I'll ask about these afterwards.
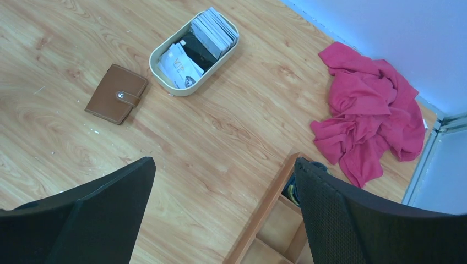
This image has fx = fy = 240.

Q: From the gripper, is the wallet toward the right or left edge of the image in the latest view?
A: left
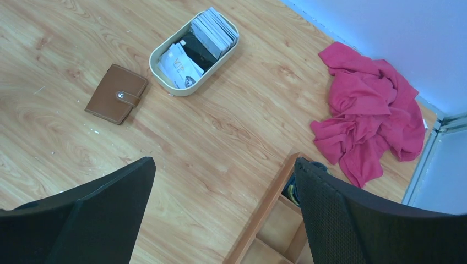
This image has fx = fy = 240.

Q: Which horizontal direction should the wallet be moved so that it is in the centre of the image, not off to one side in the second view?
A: right
